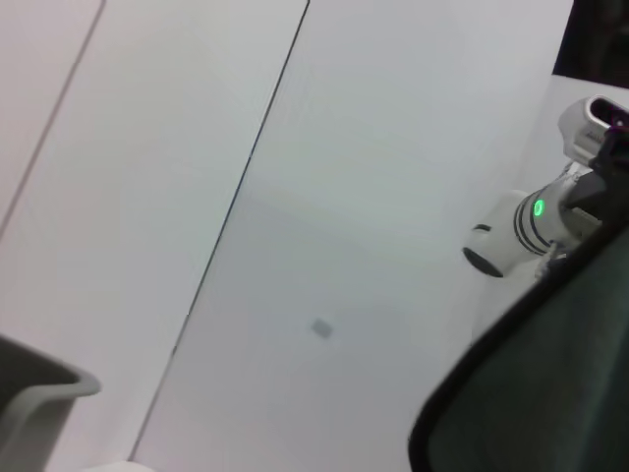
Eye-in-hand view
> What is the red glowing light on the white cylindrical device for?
The glowing light is green, not red.
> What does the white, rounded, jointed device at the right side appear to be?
Part of a robot arm
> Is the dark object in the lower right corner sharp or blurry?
Blurry
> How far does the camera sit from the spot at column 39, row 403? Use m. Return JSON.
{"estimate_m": 0.211}
